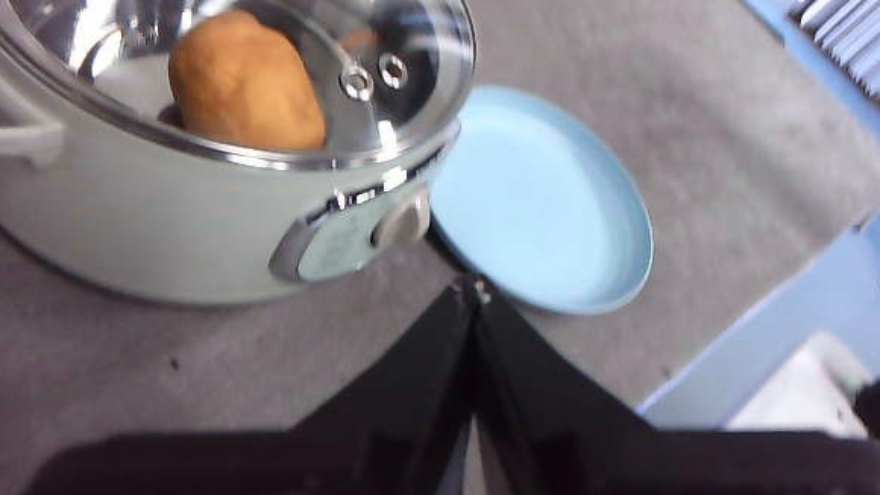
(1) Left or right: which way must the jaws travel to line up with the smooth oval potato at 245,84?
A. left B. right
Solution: A
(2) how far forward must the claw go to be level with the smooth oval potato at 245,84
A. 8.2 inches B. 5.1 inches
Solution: A
